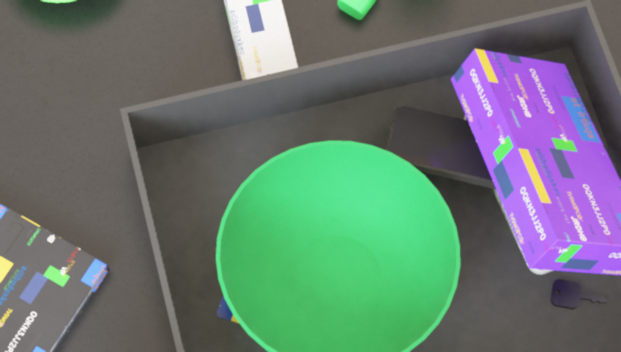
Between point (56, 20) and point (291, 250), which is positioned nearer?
point (291, 250)

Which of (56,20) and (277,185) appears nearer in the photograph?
(277,185)

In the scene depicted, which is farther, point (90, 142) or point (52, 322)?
point (90, 142)

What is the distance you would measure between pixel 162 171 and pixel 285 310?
163 mm

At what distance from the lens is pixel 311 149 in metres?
1.11

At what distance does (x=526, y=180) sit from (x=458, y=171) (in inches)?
3.30

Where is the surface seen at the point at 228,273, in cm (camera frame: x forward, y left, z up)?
(109.1, 6.4, -7.7)

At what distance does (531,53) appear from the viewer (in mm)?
1218

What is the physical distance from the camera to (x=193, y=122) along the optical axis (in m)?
1.17

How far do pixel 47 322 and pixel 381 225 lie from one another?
11.10 inches

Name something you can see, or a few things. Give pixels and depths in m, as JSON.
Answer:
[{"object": "box", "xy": [544, 161], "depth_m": 1.072}]

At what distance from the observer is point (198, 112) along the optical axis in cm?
115.2

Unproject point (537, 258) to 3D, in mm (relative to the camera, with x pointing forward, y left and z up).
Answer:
(1035, -169, -61)

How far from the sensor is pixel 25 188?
3.847ft

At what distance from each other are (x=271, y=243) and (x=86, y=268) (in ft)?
0.50

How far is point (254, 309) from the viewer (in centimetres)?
110.3

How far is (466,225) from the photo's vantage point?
1162 mm

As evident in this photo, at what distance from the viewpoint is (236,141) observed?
118.8cm
